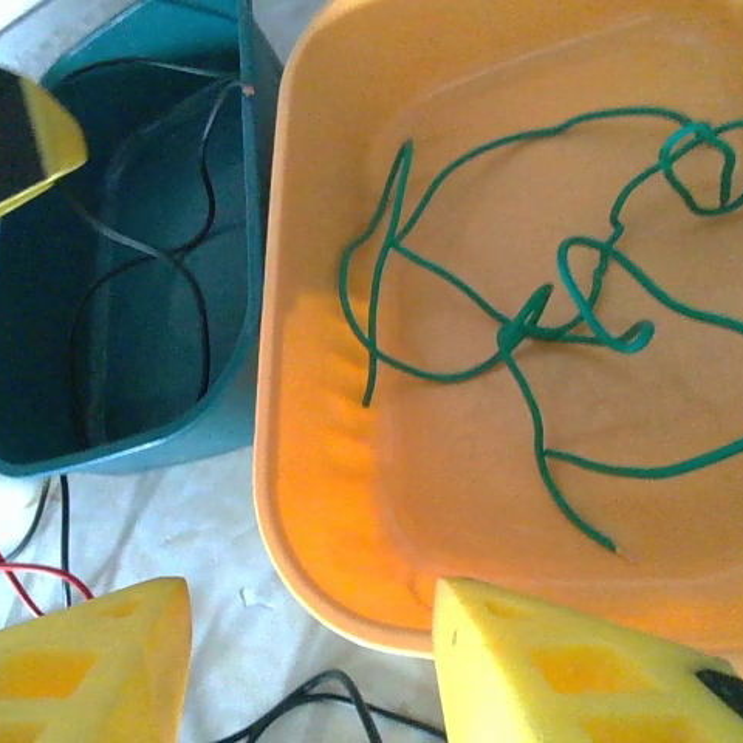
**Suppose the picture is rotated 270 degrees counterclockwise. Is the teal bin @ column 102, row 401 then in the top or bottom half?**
top

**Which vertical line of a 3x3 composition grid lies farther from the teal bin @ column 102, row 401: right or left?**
right

